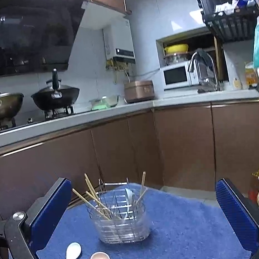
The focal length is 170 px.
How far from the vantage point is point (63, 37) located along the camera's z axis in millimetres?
1060

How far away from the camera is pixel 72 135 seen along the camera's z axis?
768 mm

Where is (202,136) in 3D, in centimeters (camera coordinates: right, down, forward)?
(49.0, 4.7, 108.5)

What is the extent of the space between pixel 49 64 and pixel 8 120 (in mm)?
598

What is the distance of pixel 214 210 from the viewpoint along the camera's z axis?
1.427 ft

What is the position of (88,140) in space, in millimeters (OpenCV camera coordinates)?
(-203, 55, 838)

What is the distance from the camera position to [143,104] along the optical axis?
1.189m

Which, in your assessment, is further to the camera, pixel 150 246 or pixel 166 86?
pixel 166 86

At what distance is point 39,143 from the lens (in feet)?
2.102

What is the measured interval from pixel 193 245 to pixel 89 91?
1.450m

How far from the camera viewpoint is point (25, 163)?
58.6 cm

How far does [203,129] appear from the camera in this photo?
1.071 meters

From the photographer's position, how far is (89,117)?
2.752ft

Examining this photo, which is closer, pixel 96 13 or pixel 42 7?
pixel 42 7

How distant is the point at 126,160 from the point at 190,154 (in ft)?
1.564

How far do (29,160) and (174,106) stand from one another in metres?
0.966

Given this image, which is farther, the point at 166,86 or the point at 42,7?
the point at 166,86
